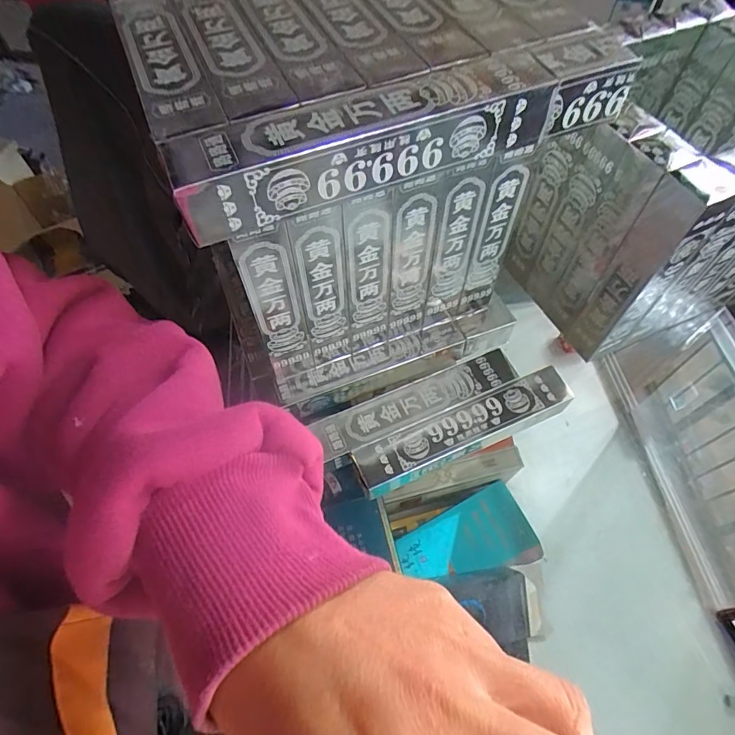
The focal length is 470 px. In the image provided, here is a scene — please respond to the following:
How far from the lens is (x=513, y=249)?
1.866 ft

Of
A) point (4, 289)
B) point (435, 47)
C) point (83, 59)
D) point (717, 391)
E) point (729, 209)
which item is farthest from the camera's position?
point (717, 391)

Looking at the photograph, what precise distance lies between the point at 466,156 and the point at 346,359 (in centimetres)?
25.4

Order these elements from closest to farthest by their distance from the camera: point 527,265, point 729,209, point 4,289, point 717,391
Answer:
point 4,289, point 729,209, point 527,265, point 717,391

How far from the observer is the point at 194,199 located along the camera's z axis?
24.8 centimetres

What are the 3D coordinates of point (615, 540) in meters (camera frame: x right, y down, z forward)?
(0.342, 0.238, 0.640)

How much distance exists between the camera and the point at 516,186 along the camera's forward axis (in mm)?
386

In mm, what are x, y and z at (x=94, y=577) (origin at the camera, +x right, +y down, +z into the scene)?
(-97, 74, 164)

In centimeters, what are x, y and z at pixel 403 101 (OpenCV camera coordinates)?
(2.1, -15.7, 27.5)

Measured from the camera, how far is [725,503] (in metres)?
2.043

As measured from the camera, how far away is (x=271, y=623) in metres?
0.139

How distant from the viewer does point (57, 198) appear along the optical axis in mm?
1523

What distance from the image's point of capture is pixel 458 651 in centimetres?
14.4

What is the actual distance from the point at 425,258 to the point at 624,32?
0.978ft

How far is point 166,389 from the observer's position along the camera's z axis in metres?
0.201

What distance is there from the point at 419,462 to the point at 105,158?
969mm

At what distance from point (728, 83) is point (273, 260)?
50.2 cm

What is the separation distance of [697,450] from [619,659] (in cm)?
191.6

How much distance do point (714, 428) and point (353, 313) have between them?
226.3 centimetres

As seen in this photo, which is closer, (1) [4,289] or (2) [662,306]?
(1) [4,289]

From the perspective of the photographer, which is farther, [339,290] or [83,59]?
[83,59]

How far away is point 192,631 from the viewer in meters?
0.142

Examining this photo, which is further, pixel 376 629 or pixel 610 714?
pixel 610 714
